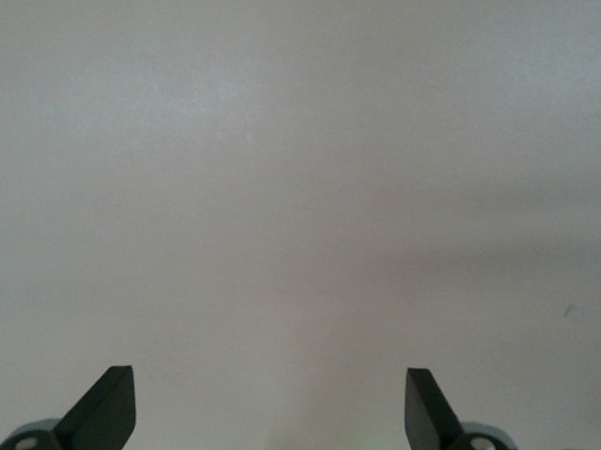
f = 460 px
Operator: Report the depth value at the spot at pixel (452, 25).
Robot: I'd estimate 56.5 cm.
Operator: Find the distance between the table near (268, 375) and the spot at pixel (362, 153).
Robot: Around 35.0 cm.
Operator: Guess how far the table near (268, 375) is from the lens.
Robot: Depth: 67.7 cm.
